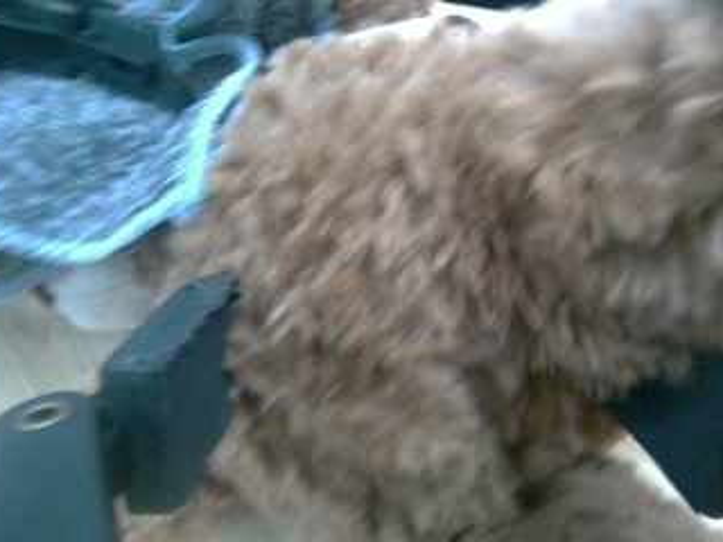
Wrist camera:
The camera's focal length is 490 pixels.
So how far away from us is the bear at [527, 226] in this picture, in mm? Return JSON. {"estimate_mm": 81}
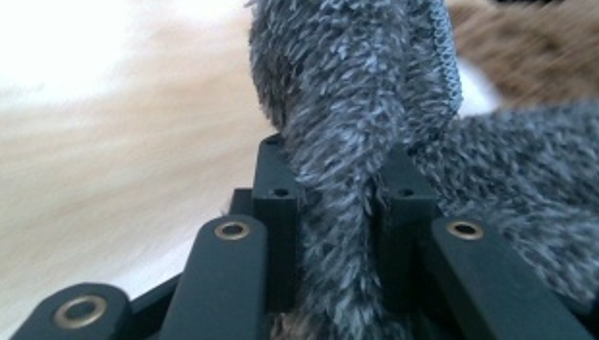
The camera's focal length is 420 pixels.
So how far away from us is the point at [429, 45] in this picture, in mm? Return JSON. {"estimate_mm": 127}
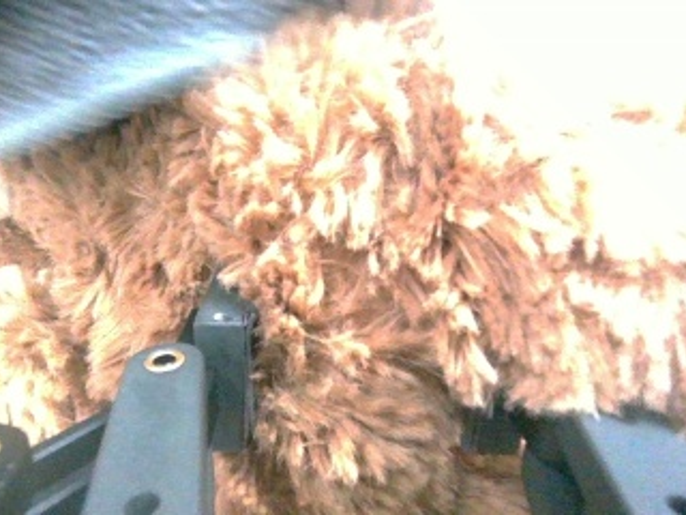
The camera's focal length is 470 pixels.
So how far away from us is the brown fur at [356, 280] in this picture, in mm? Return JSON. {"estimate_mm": 72}
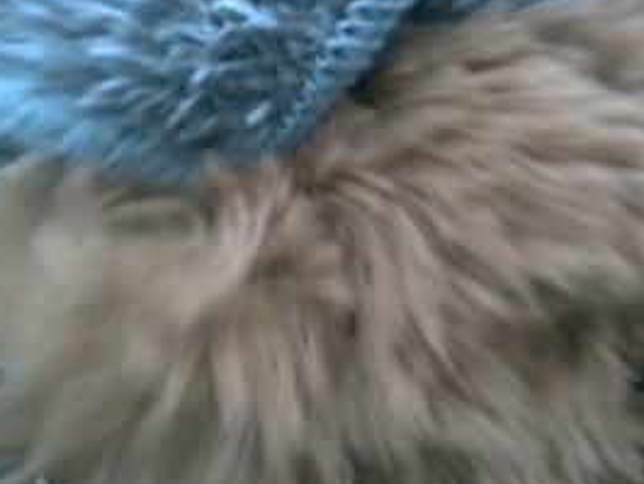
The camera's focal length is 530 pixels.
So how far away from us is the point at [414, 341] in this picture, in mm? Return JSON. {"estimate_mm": 66}
